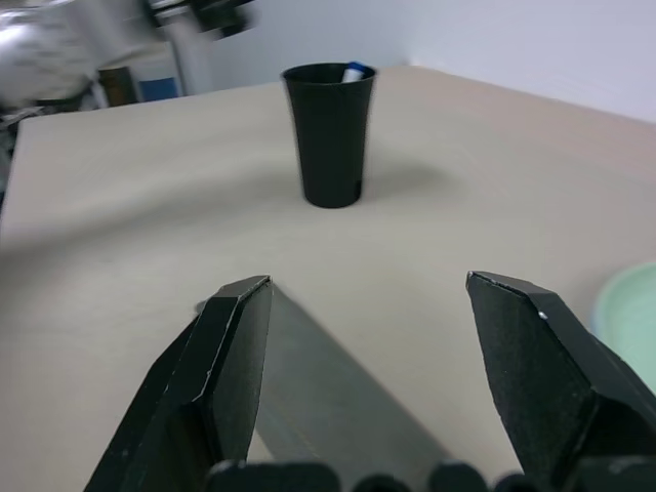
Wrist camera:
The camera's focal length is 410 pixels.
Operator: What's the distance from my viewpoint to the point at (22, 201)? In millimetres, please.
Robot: approximately 388 millimetres
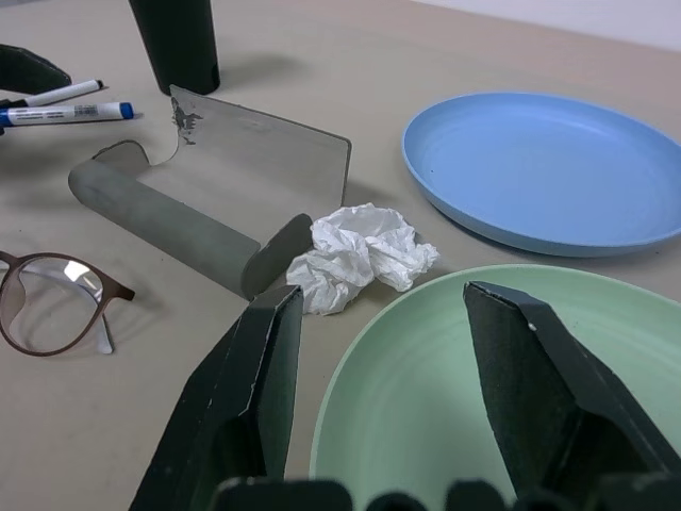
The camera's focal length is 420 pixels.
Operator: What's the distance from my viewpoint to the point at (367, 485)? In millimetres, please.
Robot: approximately 149 millimetres
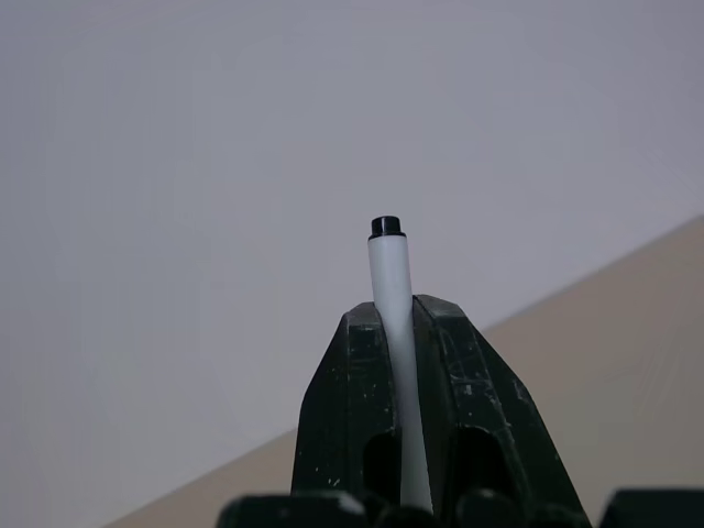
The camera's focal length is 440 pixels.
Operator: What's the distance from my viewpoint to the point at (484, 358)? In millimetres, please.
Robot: approximately 69 millimetres
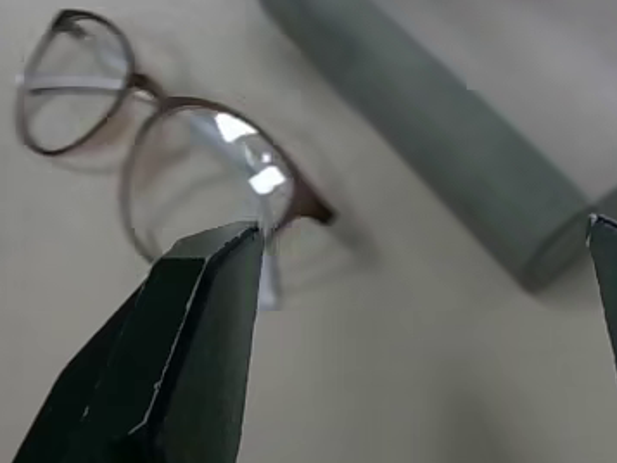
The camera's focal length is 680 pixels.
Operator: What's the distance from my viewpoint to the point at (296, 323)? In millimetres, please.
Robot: approximately 180 millimetres
